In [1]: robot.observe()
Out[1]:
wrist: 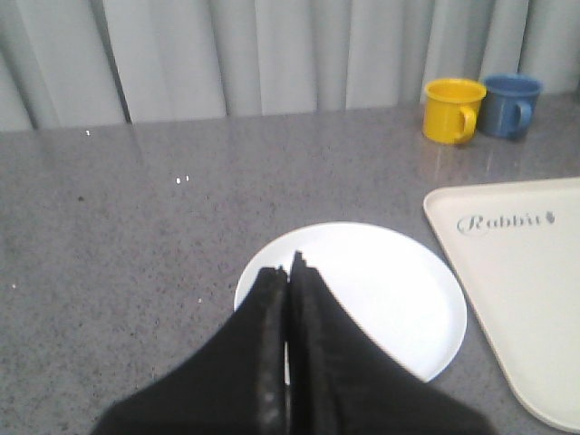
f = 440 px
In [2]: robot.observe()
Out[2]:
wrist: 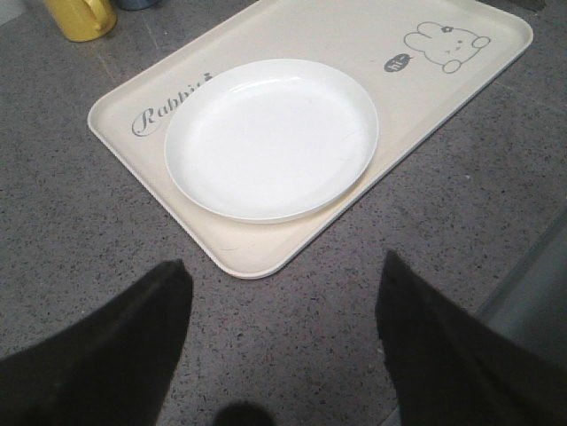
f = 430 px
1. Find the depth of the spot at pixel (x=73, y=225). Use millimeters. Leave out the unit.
365
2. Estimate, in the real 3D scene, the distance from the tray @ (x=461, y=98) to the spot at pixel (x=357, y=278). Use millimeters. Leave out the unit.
196
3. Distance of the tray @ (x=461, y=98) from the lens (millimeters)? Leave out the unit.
389
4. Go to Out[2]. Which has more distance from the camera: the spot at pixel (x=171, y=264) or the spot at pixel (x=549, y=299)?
spot at pixel (x=549, y=299)
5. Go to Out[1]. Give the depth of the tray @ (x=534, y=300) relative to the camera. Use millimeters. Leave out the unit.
368
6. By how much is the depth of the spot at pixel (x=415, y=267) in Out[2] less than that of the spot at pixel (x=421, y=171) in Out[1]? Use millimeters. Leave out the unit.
243
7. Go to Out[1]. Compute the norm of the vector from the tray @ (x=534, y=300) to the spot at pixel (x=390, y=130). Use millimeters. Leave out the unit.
335
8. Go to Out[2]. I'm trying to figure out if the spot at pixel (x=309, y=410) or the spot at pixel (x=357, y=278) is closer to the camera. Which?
spot at pixel (x=309, y=410)
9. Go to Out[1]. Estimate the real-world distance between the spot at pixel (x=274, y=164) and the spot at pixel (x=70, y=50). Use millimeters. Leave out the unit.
339
